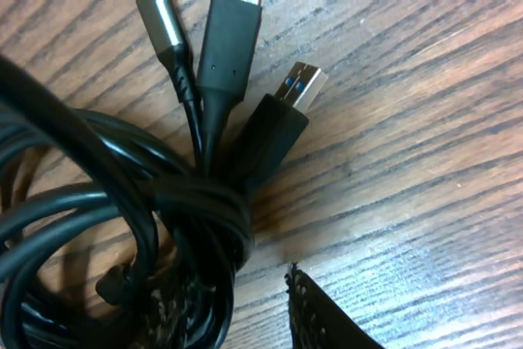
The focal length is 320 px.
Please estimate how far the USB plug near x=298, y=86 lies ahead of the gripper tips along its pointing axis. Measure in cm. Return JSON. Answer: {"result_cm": 2.2}
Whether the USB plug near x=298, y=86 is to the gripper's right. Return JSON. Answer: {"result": true}
